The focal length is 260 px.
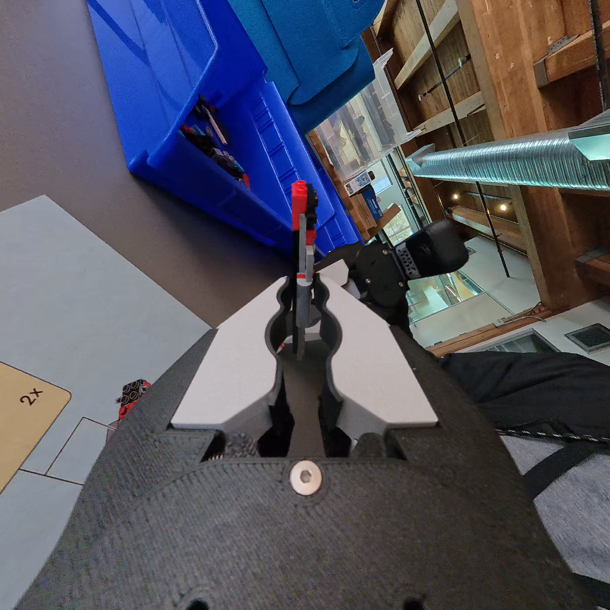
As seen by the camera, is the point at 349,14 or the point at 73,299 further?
the point at 349,14

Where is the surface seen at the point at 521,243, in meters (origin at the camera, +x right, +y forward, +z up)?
(3.668, 4.342, 1.038)

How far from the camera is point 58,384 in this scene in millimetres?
98

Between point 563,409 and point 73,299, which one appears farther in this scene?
point 563,409

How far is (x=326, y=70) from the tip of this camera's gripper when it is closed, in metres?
0.493

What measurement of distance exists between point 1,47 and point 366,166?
1.662 metres

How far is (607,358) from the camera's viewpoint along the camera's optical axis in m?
2.897

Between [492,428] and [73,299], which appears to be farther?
[73,299]

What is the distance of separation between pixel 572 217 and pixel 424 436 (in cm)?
469.2

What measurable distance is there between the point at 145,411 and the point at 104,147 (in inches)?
7.80

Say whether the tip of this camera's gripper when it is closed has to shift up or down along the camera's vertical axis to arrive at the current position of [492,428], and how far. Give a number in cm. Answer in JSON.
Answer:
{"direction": "down", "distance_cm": 4.7}

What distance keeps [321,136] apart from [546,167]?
7.165ft

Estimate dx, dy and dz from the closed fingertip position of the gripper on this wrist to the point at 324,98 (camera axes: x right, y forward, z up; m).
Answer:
(0.037, 0.330, 0.373)

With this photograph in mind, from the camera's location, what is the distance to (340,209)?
0.565 m

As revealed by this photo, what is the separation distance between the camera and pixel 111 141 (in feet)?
0.599

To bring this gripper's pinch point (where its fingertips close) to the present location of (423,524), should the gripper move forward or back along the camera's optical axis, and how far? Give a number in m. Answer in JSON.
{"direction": "back", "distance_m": 0.108}

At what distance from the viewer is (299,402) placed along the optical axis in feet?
0.812

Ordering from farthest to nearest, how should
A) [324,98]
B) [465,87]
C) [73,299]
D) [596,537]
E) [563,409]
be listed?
[465,87]
[324,98]
[563,409]
[596,537]
[73,299]

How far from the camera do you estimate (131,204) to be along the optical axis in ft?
0.568

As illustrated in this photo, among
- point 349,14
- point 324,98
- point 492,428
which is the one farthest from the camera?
point 324,98

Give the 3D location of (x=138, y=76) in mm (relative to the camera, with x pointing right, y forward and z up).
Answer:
(-118, 181, 162)

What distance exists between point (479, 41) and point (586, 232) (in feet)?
8.527

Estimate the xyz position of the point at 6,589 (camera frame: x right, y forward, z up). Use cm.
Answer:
(-8.1, 6.9, -7.7)

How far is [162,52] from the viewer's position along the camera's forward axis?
6.51 inches

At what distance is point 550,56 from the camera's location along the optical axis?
8.131 feet

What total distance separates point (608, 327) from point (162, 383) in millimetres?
4882

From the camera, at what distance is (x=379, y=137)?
1554 millimetres
